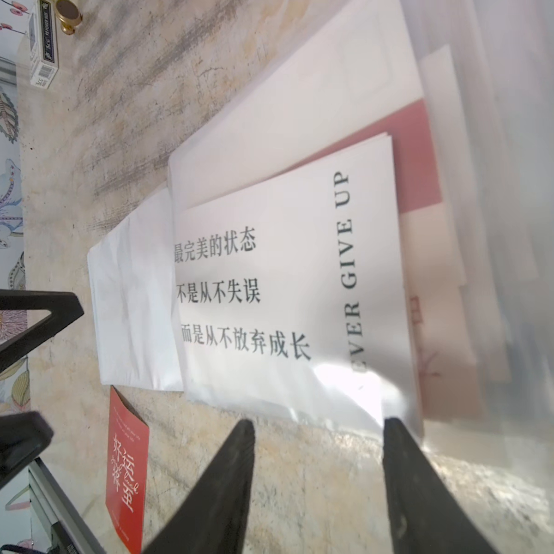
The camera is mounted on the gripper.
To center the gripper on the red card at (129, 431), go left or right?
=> left
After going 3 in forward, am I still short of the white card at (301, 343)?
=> no
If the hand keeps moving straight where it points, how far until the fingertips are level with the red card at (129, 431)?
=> 14.5 cm
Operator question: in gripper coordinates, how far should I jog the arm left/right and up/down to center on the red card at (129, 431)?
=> left 19.0 cm, down 19.0 cm
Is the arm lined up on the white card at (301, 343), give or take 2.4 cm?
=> yes
